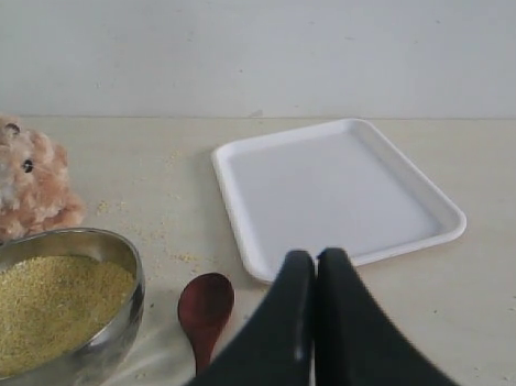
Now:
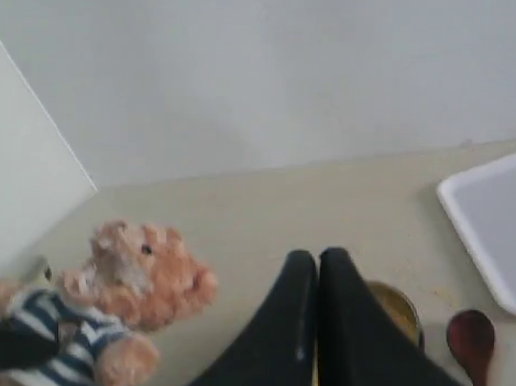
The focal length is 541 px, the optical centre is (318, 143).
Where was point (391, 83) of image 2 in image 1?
[182, 30]
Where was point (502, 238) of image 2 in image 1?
[268, 206]
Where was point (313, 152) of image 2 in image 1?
[79, 99]
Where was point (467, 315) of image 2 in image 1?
[207, 279]
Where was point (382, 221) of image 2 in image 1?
[142, 180]
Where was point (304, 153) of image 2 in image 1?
[67, 99]
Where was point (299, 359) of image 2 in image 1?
on the gripper
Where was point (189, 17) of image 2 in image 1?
out of view
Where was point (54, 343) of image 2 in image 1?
out of view
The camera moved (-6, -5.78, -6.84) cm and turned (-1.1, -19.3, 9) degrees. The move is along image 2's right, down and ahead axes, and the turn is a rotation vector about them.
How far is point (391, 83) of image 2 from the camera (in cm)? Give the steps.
In image 1: (182, 30)
Lens distortion: small
Without the rotation = (182, 30) rotated by (1.1, 19.3, -9) degrees = (350, 31)
Parallax in y = 31 - 83 = -52 px
Pixels from centre = 31 - 143 = -112 px
Depth = (focal length × move down - pixels from centre × move ahead) / parallax = (541 × (-5.78) - (-112) × (-6.84)) / (-52) = (-3126.98 - 766.08) / (-52) = -3893.06 / (-52) = 74.9 cm
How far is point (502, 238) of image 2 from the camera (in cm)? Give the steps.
In image 1: (268, 206)
Lens distortion: small
Without the rotation = (268, 206) rotated by (1.1, 19.3, -9) degrees = (462, 190)
Parallax in y = 190 - 238 = -48 px
Pixels from centre = 190 - 143 = 47 px
Depth = (focal length × move down - pixels from centre × move ahead) / parallax = (541 × (-5.78) - 47 × (-6.84)) / (-48) = (-3126.98 - (-321.48)) / (-48) = -2805.5 / (-48) = 58.4 cm
